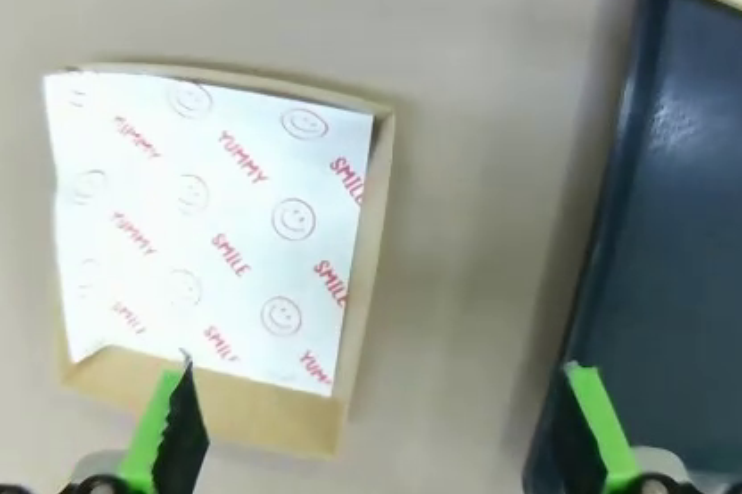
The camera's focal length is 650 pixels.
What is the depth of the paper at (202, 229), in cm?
26.6
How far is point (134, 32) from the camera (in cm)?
25.1
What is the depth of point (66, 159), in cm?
23.4
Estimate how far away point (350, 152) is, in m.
0.249
